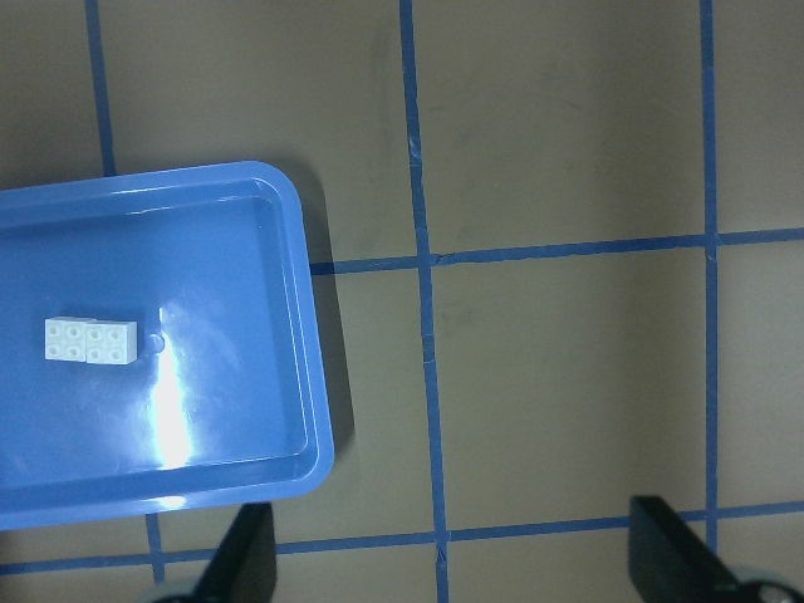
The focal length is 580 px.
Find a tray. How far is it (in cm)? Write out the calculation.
Location: (194, 251)
Edge pixels: (131, 176), (169, 509)
Size in pixels = sqrt((169 - 131)**2 + (509 - 176)**2) = 335 px
Actual size ~ 26.5 cm
Distance = focal length * actual size / size in pixels = 580 * 26.5 / 335 = 45.9 cm
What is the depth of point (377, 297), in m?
0.485
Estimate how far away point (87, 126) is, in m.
0.465
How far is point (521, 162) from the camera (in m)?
0.474
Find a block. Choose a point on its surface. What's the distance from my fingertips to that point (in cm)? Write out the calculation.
Where the fingertips would meet: pixel (447, 511), depth ~ 16.0 cm
Block: pixel (109, 339), depth ~ 46.4 cm
Forward = object depth - fingertip depth = 46.4 - 16.0 = 30.4 cm
Right of the fingertips ~ -24.6 cm
Down from the fingertips ~ -2.7 cm
Distance = sqrt(forward**2 + right**2 + down**2) = sqrt(30.4**2 + (-24.6)**2 + (-2.7)**2) = 39.2 cm
